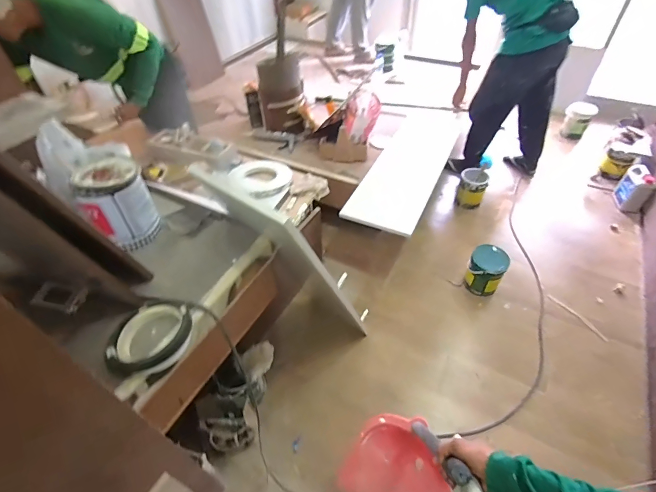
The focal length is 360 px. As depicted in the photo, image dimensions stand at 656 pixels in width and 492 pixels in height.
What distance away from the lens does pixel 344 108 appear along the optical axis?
2.157 metres

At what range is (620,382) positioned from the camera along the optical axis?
138.0 centimetres

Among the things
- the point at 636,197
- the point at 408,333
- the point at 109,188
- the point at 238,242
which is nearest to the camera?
the point at 109,188

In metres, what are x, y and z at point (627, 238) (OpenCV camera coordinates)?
(1.719, -0.045, 2.060)

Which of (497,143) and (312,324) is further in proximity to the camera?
(497,143)

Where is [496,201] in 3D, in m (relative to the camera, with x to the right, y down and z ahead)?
(1.068, -0.286, 2.282)

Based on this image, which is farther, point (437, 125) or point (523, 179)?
point (523, 179)

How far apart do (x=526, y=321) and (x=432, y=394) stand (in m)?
0.627

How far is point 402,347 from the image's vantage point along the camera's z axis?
1.746 meters

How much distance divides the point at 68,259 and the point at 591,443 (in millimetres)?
1748

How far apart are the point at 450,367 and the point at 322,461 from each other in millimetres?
751

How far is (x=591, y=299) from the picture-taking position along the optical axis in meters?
1.817

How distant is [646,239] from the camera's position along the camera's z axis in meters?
2.025

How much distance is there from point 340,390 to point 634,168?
7.365ft

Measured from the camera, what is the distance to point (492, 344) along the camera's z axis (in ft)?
5.728

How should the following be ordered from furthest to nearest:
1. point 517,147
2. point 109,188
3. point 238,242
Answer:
point 517,147, point 238,242, point 109,188

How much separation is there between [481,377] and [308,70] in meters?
2.174

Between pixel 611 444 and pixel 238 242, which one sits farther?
pixel 611 444

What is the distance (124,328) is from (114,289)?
9.5 centimetres

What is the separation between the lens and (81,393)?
61.2 cm

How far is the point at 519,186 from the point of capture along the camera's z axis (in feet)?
8.481

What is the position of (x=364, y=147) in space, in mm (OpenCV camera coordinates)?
(204, -551, 2013)

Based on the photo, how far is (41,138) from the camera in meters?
0.935
